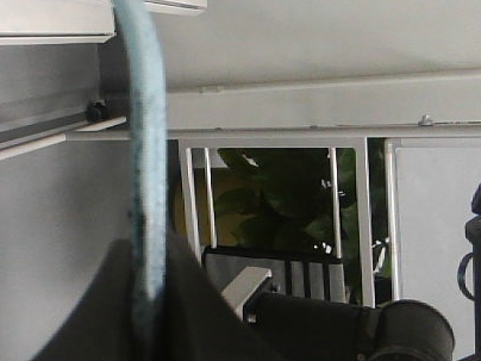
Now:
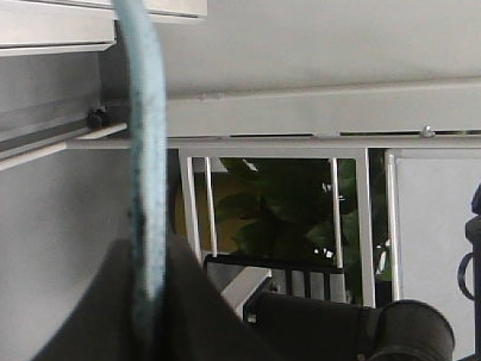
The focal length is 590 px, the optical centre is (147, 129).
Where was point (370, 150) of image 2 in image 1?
[370, 140]
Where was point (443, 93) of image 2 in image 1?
[443, 84]
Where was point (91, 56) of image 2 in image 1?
[90, 48]
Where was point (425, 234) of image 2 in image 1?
[425, 222]
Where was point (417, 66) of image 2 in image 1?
[416, 57]
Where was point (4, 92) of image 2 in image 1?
[3, 82]
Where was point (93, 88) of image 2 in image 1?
[92, 81]
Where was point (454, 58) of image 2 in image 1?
[453, 50]
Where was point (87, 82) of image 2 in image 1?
[86, 75]
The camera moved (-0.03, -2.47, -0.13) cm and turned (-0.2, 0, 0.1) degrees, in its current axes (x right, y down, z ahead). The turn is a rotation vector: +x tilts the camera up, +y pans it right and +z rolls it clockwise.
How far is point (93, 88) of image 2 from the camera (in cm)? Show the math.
Same point in image 1: (92, 81)
Lens distortion: small
With the camera's turn undone = (92, 81) rotated by (0.2, 0, -0.1) degrees = (92, 79)
Shift in y = 79 - 88 = -9 px, too small to triangulate
Depth ≈ 174.1 cm
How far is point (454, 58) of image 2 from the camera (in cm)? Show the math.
Same point in image 1: (453, 50)
Lens distortion: small
With the camera's turn undone = (453, 50) rotated by (0.2, 0, -0.1) degrees = (453, 47)
Shift in y = 47 - 58 = -11 px
Pixels from centre = 47 - 129 = -82 px
Depth = (focal length * move down - pixels from centre * move ahead) / shift = (590 * (-2.47) - (-82) * (-0.13)) / (-11) = (-1457.3 - 10.66) / (-11) = -1467.96 / (-11) = 133.5 cm
